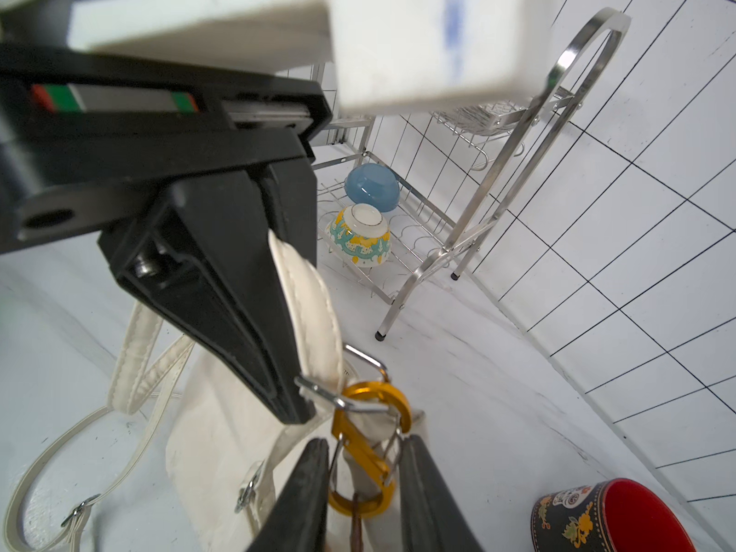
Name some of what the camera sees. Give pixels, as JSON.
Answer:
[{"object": "orange metal S-shaped clip", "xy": [360, 451]}]

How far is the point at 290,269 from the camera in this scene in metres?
0.084

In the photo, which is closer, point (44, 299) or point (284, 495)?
point (284, 495)

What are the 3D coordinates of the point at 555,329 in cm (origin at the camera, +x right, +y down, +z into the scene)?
(34.8, 9.3, 57.6)

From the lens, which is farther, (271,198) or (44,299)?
(44,299)

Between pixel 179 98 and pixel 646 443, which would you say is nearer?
pixel 179 98

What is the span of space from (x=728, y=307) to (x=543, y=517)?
1.120 feet

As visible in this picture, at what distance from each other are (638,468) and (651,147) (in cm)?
44.1

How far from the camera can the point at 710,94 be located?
36.5 centimetres

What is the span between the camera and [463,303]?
589 mm

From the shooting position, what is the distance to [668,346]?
454mm

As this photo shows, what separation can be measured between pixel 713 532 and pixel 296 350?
2.348 feet

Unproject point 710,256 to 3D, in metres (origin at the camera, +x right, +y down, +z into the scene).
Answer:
(0.440, -0.023, 0.401)

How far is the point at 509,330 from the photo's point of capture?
22.83 inches

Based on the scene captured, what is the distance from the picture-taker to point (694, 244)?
1.346ft

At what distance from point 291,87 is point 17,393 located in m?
0.448

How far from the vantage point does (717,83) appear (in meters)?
0.360

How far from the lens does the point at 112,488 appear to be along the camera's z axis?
0.291 m
